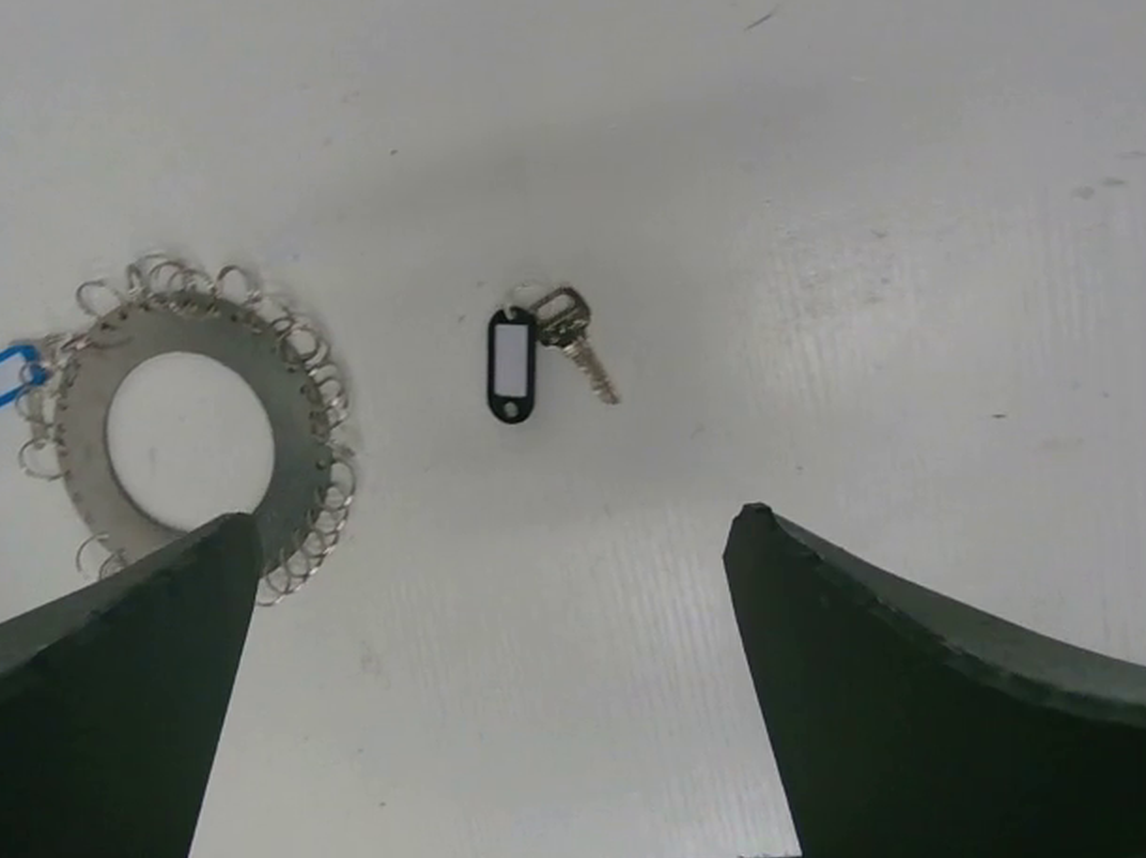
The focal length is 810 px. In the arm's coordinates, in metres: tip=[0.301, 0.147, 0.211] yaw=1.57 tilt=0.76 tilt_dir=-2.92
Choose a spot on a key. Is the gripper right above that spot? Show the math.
Key: at (558, 308)
Spot straight below the gripper: (594, 399)
Error right in the image ≈ -0.014 m
Error up in the image ≈ 0.037 m
Image right, in the arm's axes = (cos(yaw), sin(yaw)) = (cos(1.57), sin(1.57)) = (0.001, 1.000)
Image up, in the arm's axes = (-sin(yaw), cos(yaw)) = (-1.000, 0.001)
Move = error right × image right + error up × image up = -0.014 × (0.001, 1.000) + 0.037 × (-1.000, 0.001) = (-0.037, -0.014) m
Target = tip + move = (0.301, 0.147) + (-0.037, -0.014) = (0.264, 0.133) m
Length of the move = √((-0.037)² + (-0.014)²) = 0.040 m
Lined up (within 0.02 m)? 0.040 ≥ 0.02, so no
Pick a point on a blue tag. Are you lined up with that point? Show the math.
Blue tag: at (6, 365)
Spot straight below the gripper: (594, 399)
Error right in the image ≈ -0.278 m
Error up in the image ≈ 0.012 m
Image right, in the arm's axes = (cos(yaw), sin(yaw)) = (cos(1.57), sin(1.57)) = (0.001, 1.000)
Image up, in the arm's axes = (-sin(yaw), cos(yaw)) = (-1.000, 0.001)
Move = error right × image right + error up × image up = -0.278 × (0.001, 1.000) + 0.012 × (-1.000, 0.001) = (-0.012, -0.278) m
Target = tip + move = (0.301, 0.147) + (-0.012, -0.278) = (0.289, -0.131) m
Length of the move = √((-0.012)² + (-0.278)²) = 0.278 m
Lined up (within 0.02 m)? 0.278 ≥ 0.02, so no
